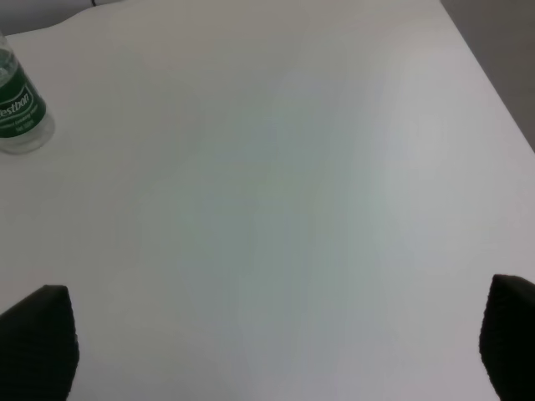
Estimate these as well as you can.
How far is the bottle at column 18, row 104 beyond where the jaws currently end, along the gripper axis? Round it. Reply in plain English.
Roughly 28 centimetres.
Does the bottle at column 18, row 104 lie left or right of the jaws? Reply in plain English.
Left.
